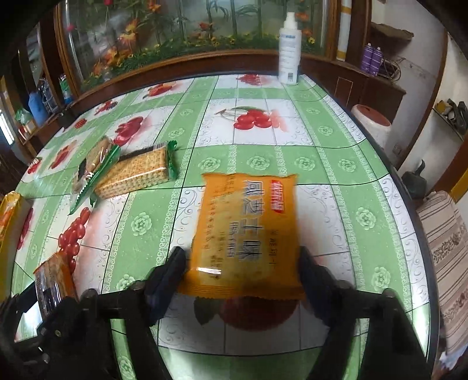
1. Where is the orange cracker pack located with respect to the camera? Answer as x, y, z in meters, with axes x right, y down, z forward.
0.005, 0.028, 0.110
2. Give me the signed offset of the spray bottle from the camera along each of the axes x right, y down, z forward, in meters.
0.100, -0.271, 0.291
